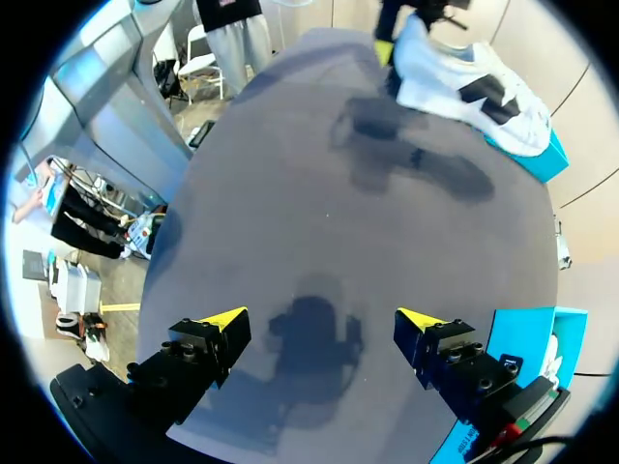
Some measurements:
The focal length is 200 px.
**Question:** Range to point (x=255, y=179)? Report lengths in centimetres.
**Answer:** 31.8

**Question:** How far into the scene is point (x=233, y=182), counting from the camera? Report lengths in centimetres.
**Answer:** 31.7

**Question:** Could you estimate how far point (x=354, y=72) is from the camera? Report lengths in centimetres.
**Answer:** 40.8

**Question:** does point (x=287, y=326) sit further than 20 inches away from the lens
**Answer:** nope

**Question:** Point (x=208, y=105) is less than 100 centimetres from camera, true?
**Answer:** nope

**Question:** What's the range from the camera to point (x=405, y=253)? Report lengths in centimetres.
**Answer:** 28.6

